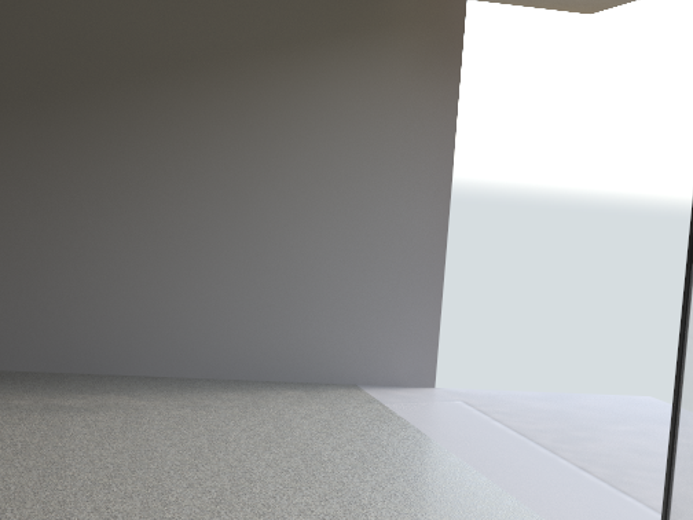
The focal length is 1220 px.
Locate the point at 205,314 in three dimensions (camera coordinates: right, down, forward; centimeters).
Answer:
(-81, 31, 699)

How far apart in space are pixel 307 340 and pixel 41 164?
1.80 meters

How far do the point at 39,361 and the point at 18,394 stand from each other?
2.40ft

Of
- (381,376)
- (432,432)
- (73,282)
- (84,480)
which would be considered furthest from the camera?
(381,376)

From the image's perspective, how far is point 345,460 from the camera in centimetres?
513

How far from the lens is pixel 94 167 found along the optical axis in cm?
680

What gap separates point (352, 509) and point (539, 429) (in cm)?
210

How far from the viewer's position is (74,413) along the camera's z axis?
570 cm

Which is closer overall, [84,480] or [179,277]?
[84,480]

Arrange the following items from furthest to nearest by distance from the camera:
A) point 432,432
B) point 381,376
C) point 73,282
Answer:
point 381,376 → point 73,282 → point 432,432

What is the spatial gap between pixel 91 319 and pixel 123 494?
268 centimetres

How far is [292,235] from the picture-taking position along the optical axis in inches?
279

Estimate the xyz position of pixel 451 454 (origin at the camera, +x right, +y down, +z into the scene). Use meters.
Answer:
(0.47, 0.87, 5.41)

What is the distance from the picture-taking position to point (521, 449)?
565 cm

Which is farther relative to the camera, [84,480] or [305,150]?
[305,150]

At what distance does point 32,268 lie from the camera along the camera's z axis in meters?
6.76

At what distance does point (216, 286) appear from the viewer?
7.00m

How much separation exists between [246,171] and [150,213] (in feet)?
1.96

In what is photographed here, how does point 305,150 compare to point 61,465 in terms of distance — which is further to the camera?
point 305,150

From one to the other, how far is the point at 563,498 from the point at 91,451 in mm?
1893

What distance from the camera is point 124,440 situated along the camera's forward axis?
5.18 m

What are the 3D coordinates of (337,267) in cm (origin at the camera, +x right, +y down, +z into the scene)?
(-5, 5, 715)

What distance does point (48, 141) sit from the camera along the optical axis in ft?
22.1
